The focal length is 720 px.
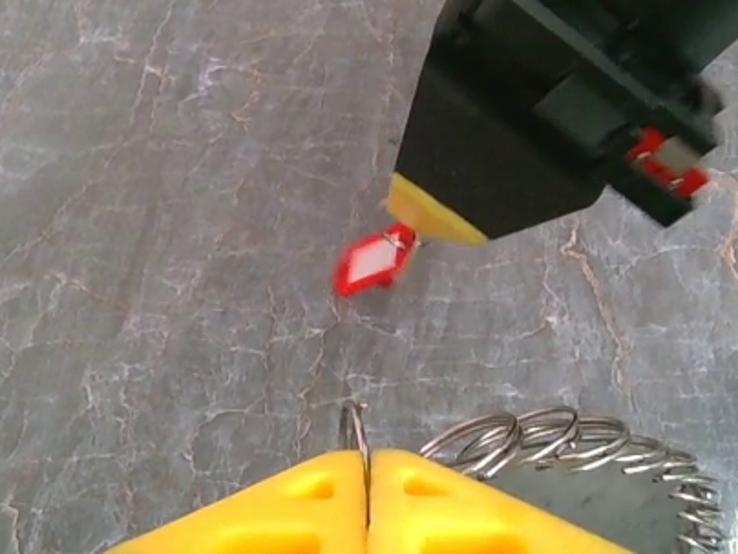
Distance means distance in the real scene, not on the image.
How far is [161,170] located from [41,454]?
129 mm

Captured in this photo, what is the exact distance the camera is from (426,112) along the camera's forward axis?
0.605 ft

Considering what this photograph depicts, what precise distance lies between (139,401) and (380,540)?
20.8 cm

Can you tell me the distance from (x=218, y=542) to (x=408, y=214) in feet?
0.518

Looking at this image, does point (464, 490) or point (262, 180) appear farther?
point (262, 180)

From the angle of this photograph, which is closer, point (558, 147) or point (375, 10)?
point (558, 147)

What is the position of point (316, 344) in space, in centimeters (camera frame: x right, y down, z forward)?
(-2.0, 2.5, 27.3)

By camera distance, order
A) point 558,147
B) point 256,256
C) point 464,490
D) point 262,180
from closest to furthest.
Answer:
point 464,490 < point 558,147 < point 256,256 < point 262,180

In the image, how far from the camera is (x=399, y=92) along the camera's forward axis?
1.138 ft

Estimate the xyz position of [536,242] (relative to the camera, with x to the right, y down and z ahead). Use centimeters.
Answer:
(7.0, -1.5, 30.0)

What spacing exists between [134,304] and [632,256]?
20.2cm

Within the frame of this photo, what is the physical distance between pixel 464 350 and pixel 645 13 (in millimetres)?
150

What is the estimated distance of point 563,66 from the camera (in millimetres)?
145

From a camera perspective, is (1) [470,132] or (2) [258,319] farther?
(2) [258,319]

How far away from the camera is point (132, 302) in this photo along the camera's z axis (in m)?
0.281

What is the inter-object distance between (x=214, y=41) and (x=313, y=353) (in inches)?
7.38

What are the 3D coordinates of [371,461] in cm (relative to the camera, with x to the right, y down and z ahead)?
(0.0, 2.2, 8.9)

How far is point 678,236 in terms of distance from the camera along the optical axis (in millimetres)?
302

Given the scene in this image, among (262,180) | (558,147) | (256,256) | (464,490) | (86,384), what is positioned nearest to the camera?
(464,490)

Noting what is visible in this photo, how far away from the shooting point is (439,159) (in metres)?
0.194

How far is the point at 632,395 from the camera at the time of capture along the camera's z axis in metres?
0.265

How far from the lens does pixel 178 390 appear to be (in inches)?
10.33

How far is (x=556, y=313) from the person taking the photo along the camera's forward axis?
282 mm
